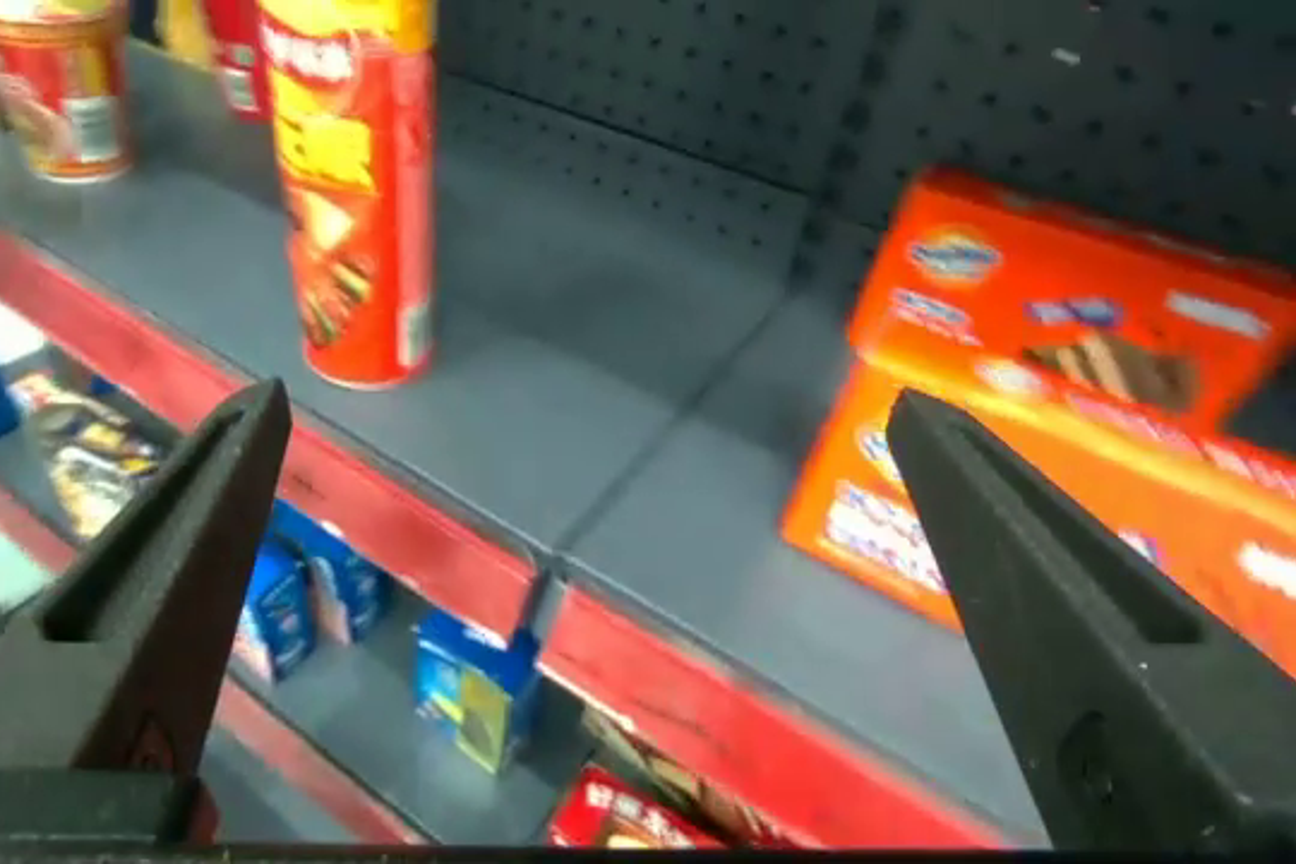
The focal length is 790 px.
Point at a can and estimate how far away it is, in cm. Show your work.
Pixel: (346, 195)
Endpoints: (284, 194), (433, 194)
Apparent span = 433 - 284 = 149 px
Physical span ≈ 6.5 cm
Depth = focal length * physical span / apparent span = 790 * 6.5 / 149 = 34.5 cm
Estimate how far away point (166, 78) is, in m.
0.654
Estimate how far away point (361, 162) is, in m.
0.328
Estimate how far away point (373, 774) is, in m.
0.629
